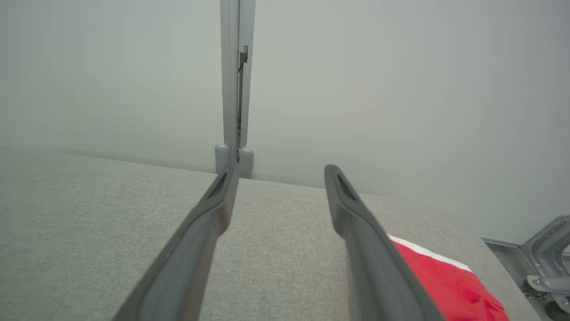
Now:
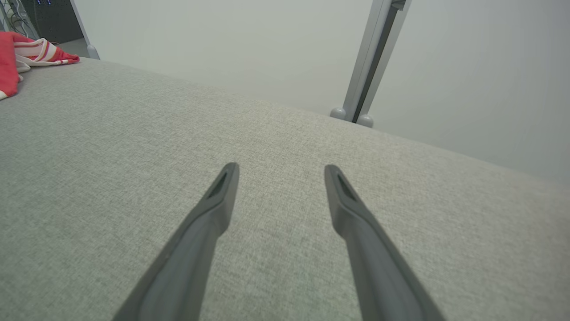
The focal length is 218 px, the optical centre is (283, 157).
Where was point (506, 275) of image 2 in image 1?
[264, 310]
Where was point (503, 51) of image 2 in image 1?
[332, 90]
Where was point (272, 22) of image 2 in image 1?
[136, 72]
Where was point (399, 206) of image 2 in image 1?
hidden
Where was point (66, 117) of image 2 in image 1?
out of view
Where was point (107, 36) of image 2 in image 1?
out of view
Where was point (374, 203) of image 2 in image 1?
hidden
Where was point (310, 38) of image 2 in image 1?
[176, 86]
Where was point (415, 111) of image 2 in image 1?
[283, 140]
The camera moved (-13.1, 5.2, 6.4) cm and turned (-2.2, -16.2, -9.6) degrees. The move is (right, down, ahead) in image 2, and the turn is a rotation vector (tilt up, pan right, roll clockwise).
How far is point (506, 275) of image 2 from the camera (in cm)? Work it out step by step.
Same point in image 1: (264, 310)
Lens distortion: too large to triangulate
Depth by eye ≈ 13.3 cm
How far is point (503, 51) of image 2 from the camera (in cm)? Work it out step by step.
Same point in image 1: (332, 90)
Lens distortion: too large to triangulate
Depth by eye ≈ 37.2 cm
